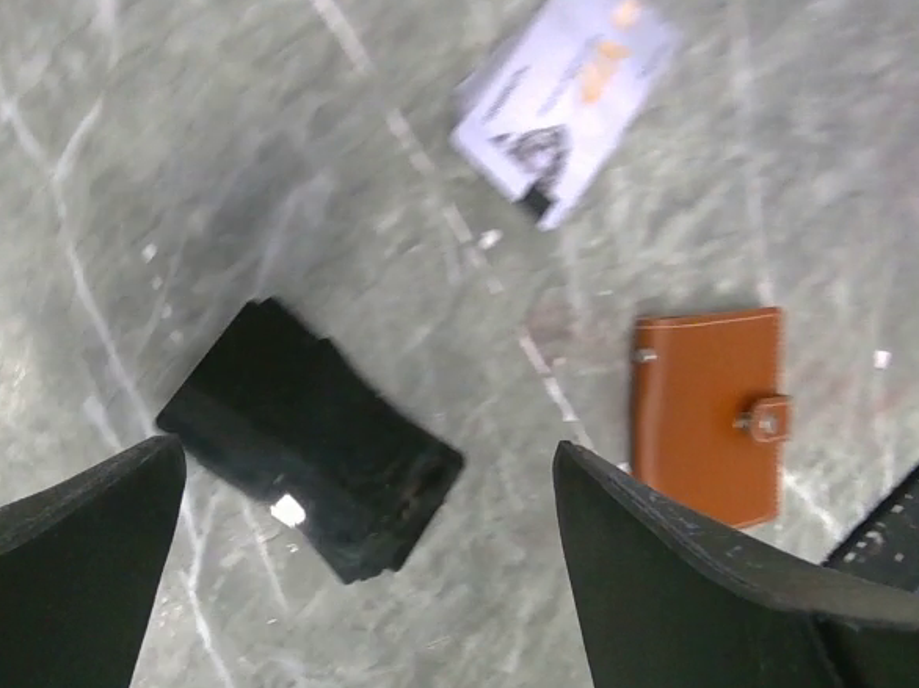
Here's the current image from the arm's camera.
If the end effector travels 0.06 metres straight along where it's pointed, does it stop short of the wallet at (708, 406)? Answer yes or no.
Yes.

What's the lateral misalignment of the wallet at (708, 406) relative to the jaws?
Around 0.146 metres to the right.

